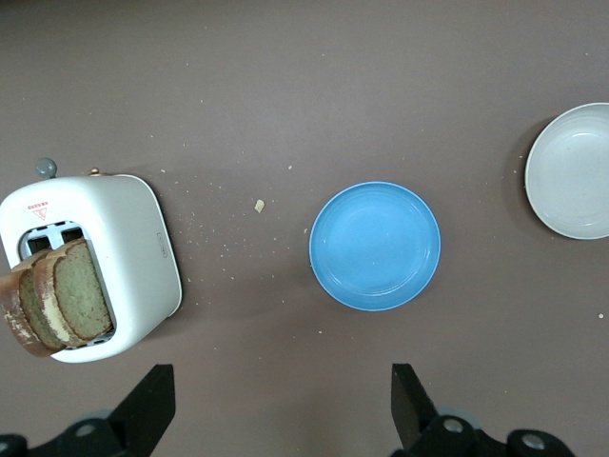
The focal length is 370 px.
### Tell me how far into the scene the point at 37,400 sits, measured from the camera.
Roughly 62.5 cm from the viewpoint.

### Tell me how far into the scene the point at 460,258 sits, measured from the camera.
Roughly 57.9 cm from the viewpoint.

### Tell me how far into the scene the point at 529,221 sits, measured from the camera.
Roughly 56.9 cm from the viewpoint.

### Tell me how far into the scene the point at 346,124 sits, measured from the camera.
Roughly 55.2 cm from the viewpoint.

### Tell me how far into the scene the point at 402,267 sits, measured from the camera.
Roughly 57.7 cm from the viewpoint.

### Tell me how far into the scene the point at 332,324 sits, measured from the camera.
Roughly 59.8 cm from the viewpoint.

